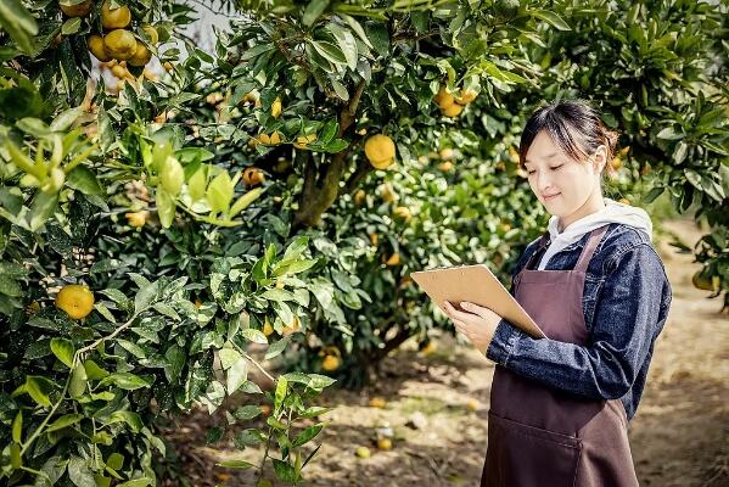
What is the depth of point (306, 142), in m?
1.781
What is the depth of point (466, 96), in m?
1.932
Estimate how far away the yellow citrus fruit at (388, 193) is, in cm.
311.5
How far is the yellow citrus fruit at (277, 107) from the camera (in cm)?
193.4
